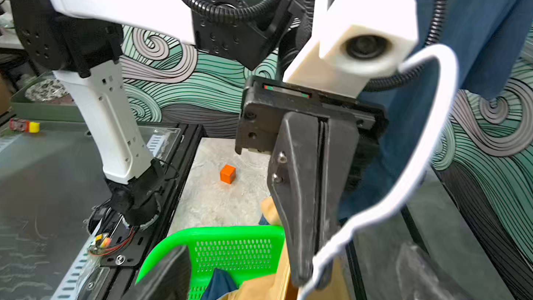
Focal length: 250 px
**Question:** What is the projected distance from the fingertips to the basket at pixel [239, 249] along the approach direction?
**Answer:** 0.241 m in the pointing direction.

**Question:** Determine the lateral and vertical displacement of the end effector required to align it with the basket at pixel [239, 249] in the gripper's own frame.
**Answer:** It's 0.093 m to the left and 0.319 m down.

